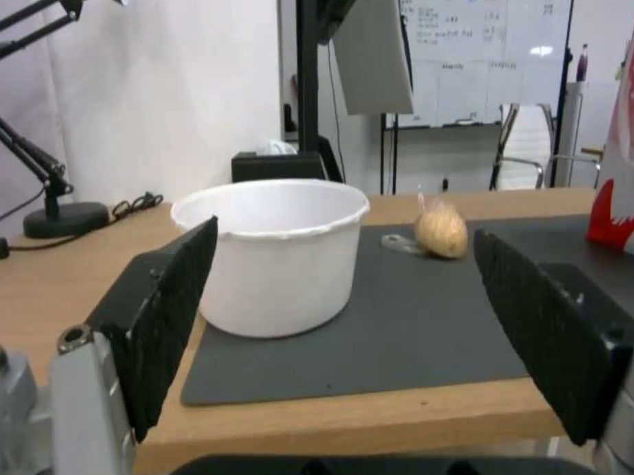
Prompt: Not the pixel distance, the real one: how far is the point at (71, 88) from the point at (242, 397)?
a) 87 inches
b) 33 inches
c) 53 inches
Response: b

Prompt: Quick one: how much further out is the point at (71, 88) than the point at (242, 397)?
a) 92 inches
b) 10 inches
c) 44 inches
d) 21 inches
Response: d

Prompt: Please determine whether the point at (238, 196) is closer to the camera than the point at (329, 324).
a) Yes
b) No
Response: b

